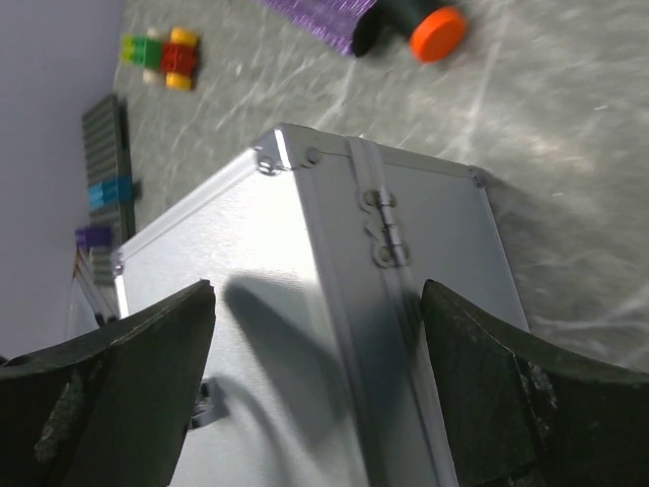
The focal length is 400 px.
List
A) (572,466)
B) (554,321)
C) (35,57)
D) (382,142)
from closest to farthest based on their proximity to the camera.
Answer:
(572,466)
(554,321)
(382,142)
(35,57)

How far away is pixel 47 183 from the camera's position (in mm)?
670

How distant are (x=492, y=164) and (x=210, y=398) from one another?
0.20 m

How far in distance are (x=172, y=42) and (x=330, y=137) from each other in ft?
1.26

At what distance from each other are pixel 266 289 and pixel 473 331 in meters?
0.07

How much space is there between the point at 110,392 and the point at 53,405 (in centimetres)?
1.6

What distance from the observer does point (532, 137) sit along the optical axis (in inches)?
8.72

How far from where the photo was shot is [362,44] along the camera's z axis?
0.914 ft

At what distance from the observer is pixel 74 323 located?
2.669 ft

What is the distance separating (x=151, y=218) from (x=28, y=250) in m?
0.33

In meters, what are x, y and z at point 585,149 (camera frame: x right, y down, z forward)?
(0.131, -0.048, 0.205)

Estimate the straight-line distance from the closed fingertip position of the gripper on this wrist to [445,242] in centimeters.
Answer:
6.9

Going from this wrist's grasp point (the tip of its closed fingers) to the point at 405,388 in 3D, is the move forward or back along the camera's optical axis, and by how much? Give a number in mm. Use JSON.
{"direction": "back", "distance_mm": 20}

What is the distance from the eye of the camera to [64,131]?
0.65m

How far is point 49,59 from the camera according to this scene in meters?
0.59

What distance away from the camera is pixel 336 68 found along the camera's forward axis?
0.32m

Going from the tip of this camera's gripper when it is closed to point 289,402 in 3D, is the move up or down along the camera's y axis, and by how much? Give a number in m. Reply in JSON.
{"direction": "down", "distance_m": 0.034}

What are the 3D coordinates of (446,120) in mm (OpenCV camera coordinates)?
(74, -78, 255)

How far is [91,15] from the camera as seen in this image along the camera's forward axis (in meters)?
0.59

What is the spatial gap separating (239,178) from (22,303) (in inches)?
32.78

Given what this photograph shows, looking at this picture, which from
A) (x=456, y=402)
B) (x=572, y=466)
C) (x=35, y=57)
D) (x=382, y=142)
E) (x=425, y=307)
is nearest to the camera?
(x=572, y=466)

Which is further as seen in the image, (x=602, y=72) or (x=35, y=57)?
(x=35, y=57)

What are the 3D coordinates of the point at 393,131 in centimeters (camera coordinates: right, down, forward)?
(4.4, -7.8, 28.2)

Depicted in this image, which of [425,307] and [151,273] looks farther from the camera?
[151,273]

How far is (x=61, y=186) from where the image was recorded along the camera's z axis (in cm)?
68.8

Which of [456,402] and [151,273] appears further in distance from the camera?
[151,273]

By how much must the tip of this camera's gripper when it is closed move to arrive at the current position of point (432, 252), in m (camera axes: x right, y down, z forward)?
(0.048, -0.014, 0.022)
